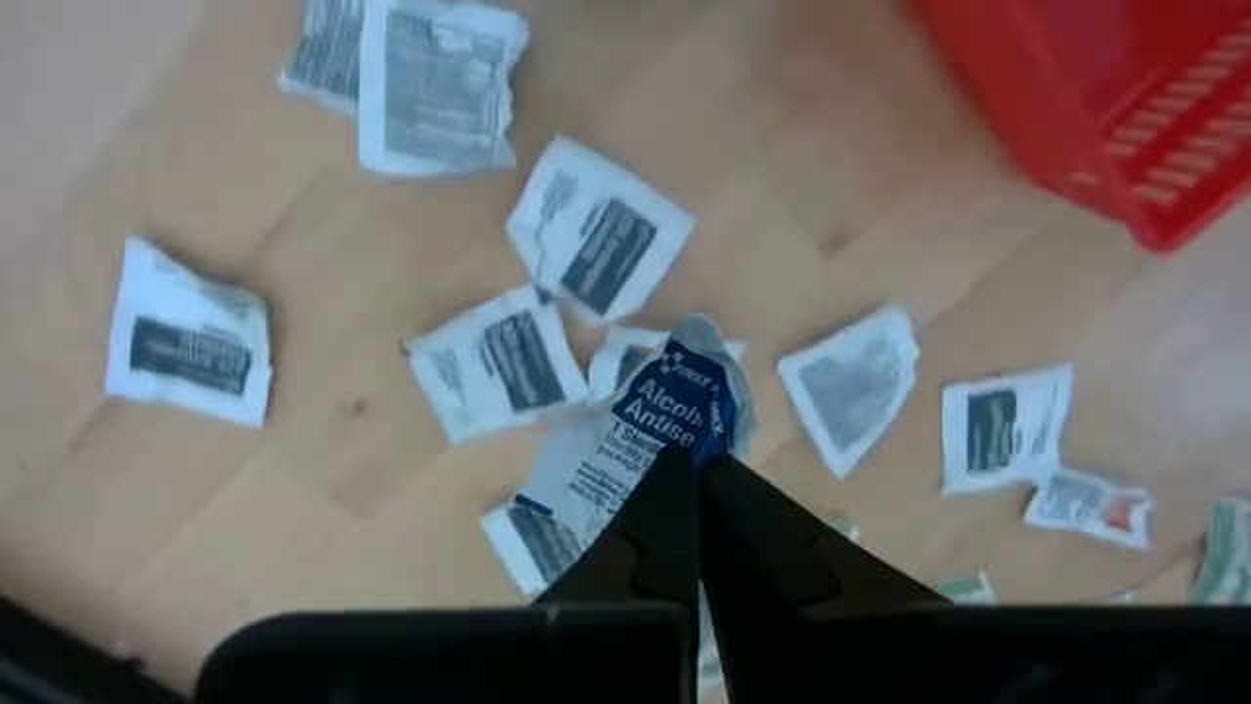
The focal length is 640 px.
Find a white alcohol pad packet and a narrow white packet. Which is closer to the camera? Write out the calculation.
White alcohol pad packet: pixel (493, 364), depth: about 22.2 cm
Narrow white packet: pixel (440, 47), depth: about 18.0 cm
Compare the depths: 18.0 < 22.2
Closer: narrow white packet
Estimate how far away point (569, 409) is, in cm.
23.2
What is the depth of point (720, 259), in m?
0.224
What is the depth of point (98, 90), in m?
0.184
